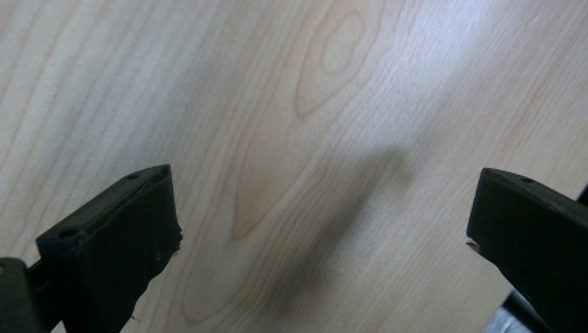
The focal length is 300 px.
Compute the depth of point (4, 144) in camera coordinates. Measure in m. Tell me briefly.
The camera is 0.114 m from point (4, 144).

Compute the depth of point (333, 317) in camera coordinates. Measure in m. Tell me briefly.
The camera is 0.129 m from point (333, 317).

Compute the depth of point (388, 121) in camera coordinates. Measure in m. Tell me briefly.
The camera is 0.119 m from point (388, 121).

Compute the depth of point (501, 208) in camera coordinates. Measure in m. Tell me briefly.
The camera is 0.078 m from point (501, 208).

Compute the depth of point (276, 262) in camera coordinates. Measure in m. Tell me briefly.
The camera is 0.125 m from point (276, 262).

